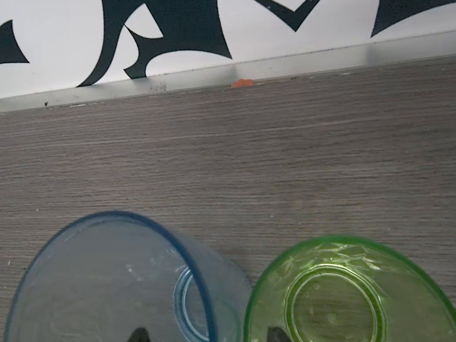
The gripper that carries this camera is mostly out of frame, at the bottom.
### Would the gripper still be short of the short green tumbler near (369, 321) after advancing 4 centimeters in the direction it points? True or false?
True.

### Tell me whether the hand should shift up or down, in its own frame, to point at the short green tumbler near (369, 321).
Move the gripper down.

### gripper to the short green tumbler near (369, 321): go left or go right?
For the short green tumbler near (369, 321), it's right.

